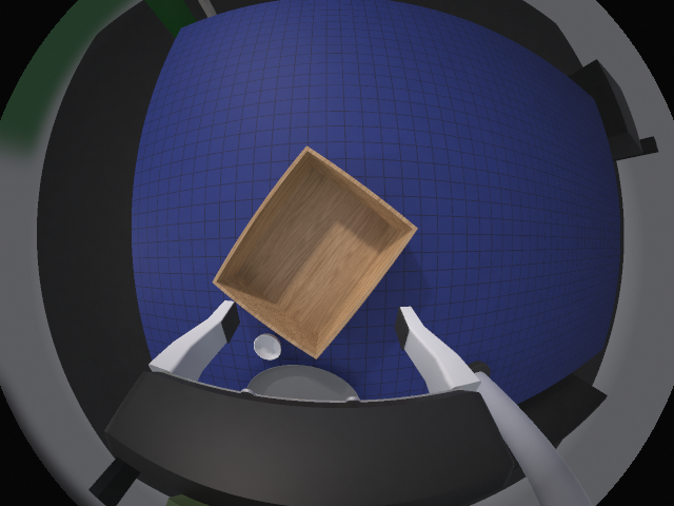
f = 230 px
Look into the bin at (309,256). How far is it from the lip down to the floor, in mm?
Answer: 75 millimetres
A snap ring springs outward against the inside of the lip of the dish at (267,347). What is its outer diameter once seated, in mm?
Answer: 48 millimetres
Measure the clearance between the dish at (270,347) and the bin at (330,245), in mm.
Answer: 45 millimetres
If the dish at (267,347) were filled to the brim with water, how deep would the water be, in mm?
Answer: 15 millimetres
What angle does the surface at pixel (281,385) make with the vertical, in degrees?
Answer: 89 degrees
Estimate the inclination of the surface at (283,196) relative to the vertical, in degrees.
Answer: 2 degrees
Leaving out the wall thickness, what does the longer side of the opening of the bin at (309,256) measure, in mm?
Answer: 222 millimetres
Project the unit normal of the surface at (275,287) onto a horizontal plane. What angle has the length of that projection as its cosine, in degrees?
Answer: 90 degrees
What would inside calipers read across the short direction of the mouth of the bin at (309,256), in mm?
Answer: 176 millimetres
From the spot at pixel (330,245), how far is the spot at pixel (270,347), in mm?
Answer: 217 millimetres
